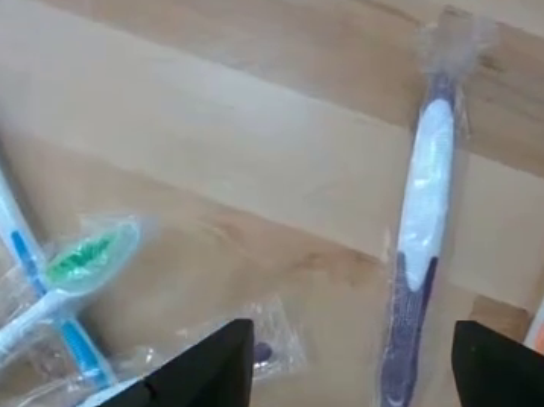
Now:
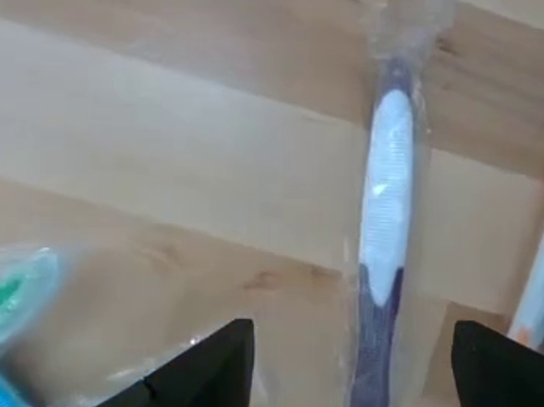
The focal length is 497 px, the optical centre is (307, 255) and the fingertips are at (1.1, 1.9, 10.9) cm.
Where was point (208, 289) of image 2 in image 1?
[263, 265]
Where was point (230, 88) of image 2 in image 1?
[294, 91]
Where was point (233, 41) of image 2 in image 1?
[299, 51]
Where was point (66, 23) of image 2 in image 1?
[157, 29]
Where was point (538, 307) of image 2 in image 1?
out of view
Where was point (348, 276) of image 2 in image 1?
[387, 262]
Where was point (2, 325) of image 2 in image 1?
[91, 278]
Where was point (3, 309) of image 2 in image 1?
[94, 264]
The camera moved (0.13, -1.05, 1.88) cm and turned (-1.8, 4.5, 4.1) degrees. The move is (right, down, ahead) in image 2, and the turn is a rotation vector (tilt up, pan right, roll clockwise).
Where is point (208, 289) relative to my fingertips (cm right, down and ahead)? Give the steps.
In image 1: (263, 265)
Lens distortion: small
Without the rotation = (263, 265) rotated by (1.8, -4.5, -4.1) degrees = (224, 254)
Parallax in y = 254 − 289 = -35 px
Pixels from centre = 254 − 255 = -1 px
Depth = (focal length × move down − pixels from centre × move ahead) / parallax = (497 × (-1.05) − (-1) × 1.88) / (-35) = (-521.85 − (-1.88)) / (-35) = -519.97 / (-35) = 14.9 cm
Right of the camera = (x − centre x) × depth / focal length = (208 − 307) × 14.9 / 497 = -3.0 cm
Down from the camera = (y − centre y) × depth / focal length = (289 − 255) × 14.9 / 497 = 1.0 cm
Offset = (right, down, depth) − fingertips = (-3.0, 1.0, 14.9) − (1.1, 1.9, 10.9) = (-4.1, -0.9, 4.0) cm
Would closing now pinch that exact spot? no
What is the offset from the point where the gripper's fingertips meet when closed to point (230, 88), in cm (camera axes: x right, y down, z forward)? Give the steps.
In image 1: (294, 91)
Lens distortion: small
Without the rotation = (294, 91) rotated by (1.8, -4.5, -4.1) degrees = (242, 75)
Parallax in y = 75 − 88 = -13 px
Pixels from centre = 75 − 255 = -180 px
Depth = (focal length × move down − pixels from centre × move ahead) / parallax = (497 × (-1.05) − (-180) × 1.88) / (-13) = (-521.85 − (-338.4)) / (-13) = -183.45 / (-13) = 14.1 cm
Right of the camera = (x − centre x) × depth / focal length = (230 − 307) × 14.1 / 497 = -2.2 cm
Down from the camera = (y − centre y) × depth / focal length = (88 − 255) × 14.1 / 497 = -4.7 cm
Offset = (right, down, depth) − fingertips = (-2.2, -4.7, 14.1) − (1.1, 1.9, 10.9) = (-3.3, -6.6, 3.2) cm
Would closing now pinch that exact spot? no
